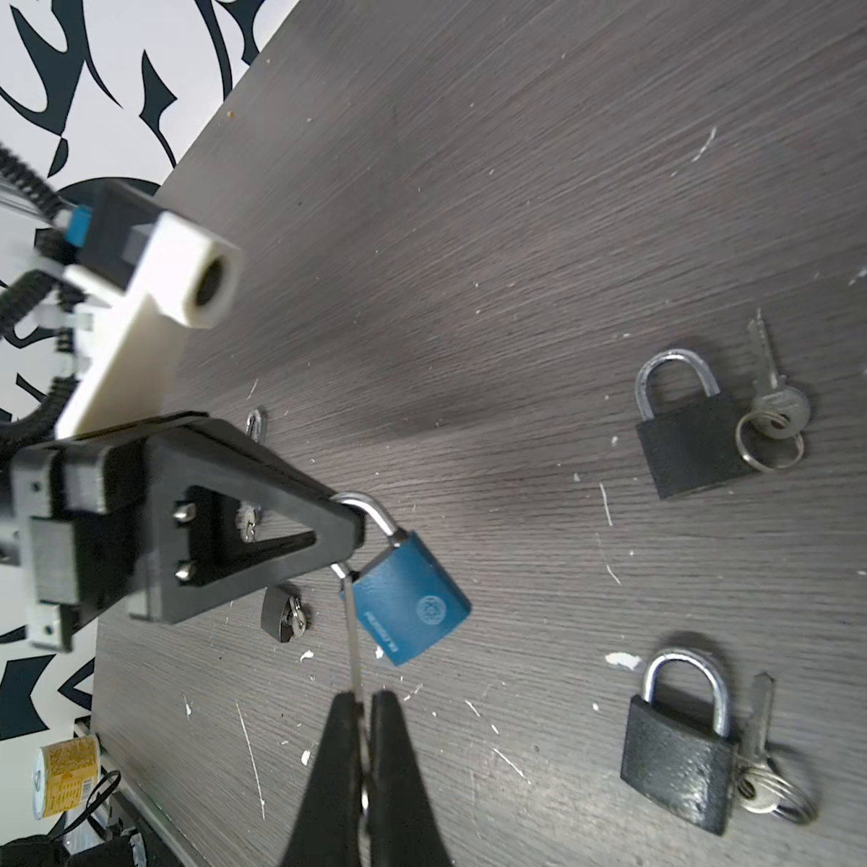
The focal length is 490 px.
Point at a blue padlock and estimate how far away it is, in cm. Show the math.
Location: (412, 610)
Endpoints: (353, 595), (421, 541)
Apparent span = sqrt((421 - 353)^2 + (595 - 541)^2) = 87 px
Actual span: about 3.1 cm
Distance = focal length * actual span / apparent span = 490 * 3.1 / 87 = 17.5 cm
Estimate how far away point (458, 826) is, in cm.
23.5
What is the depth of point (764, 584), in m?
0.16
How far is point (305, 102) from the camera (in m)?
0.42
